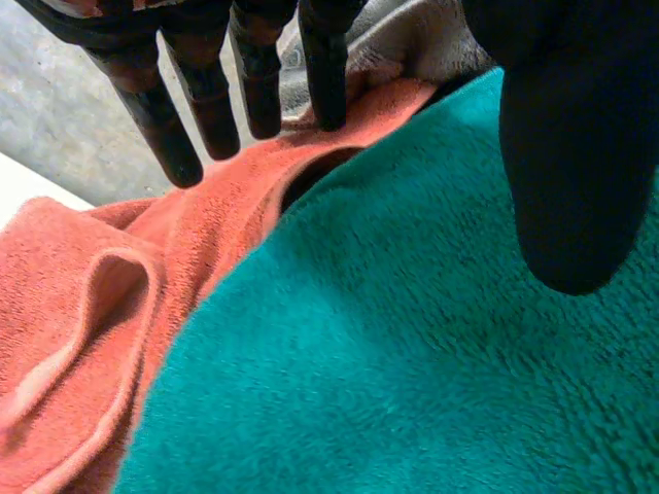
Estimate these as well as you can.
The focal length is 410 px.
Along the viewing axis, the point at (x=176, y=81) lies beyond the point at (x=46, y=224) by 275 millimeters.
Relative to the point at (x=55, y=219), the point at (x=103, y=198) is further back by 304 millimeters.
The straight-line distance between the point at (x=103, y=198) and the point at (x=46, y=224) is 340 millimeters.
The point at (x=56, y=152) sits 506 millimeters from the camera.
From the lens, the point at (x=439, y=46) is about 214 millimeters away.
